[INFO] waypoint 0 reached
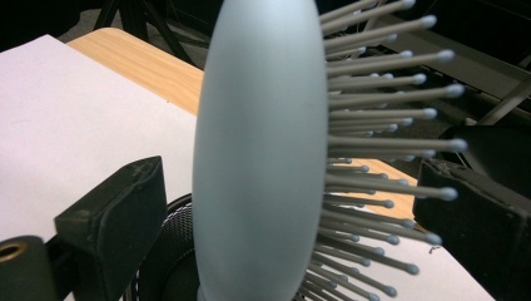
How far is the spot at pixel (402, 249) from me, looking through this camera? Around 26.7 cm
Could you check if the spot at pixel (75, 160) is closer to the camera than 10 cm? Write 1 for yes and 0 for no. 0
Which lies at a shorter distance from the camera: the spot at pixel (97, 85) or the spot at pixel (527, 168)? The spot at pixel (97, 85)
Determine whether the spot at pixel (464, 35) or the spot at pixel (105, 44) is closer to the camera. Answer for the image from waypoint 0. The spot at pixel (105, 44)
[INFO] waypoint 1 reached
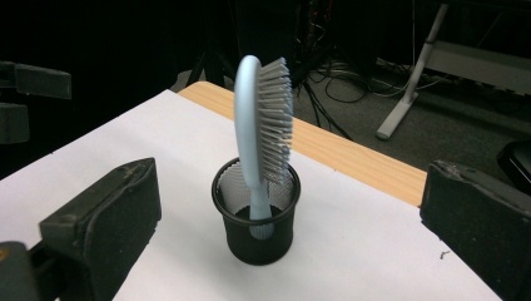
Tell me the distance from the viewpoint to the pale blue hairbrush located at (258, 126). Around 19.5 cm
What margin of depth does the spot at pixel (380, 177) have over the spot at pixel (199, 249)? Around 10.2 cm
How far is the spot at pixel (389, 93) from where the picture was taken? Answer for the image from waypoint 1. Around 170.6 cm
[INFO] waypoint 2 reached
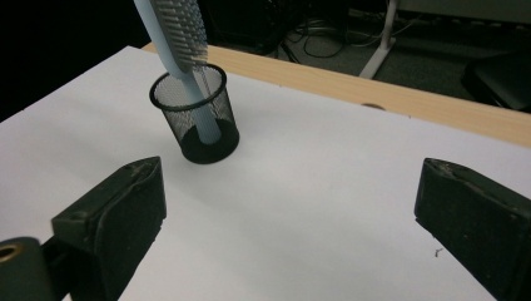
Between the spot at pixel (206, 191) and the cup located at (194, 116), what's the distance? Around 9.4 cm
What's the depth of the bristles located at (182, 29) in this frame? Around 24.3 cm
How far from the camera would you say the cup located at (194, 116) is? Around 29.6 cm
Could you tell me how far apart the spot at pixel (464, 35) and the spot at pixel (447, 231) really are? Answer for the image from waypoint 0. Around 170.7 cm
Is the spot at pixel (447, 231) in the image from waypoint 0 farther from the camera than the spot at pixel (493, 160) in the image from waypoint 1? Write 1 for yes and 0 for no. 0
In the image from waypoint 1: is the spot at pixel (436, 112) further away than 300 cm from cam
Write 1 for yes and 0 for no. 0
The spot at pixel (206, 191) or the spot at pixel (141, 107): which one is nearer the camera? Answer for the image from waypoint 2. The spot at pixel (206, 191)
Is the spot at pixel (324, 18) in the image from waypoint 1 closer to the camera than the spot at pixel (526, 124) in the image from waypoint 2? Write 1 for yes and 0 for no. 0
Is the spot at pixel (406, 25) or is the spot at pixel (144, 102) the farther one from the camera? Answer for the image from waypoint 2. The spot at pixel (406, 25)
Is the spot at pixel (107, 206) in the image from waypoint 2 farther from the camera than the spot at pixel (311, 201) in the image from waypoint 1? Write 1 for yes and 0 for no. 0
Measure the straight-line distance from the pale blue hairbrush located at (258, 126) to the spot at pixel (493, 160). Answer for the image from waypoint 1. Around 155.5 cm
